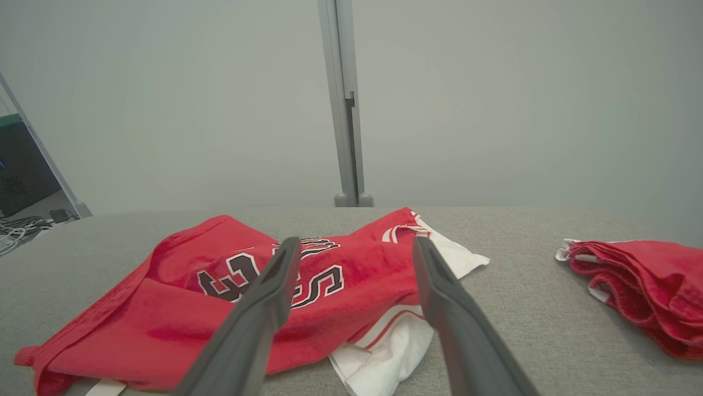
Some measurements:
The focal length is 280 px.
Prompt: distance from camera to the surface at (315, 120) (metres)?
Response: approximately 0.71 meters

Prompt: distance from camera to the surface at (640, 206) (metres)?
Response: approximately 0.67 meters

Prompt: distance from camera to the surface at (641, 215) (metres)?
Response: approximately 0.67 meters

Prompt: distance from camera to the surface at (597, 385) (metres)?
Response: approximately 0.18 meters

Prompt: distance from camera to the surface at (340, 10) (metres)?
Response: approximately 0.60 meters

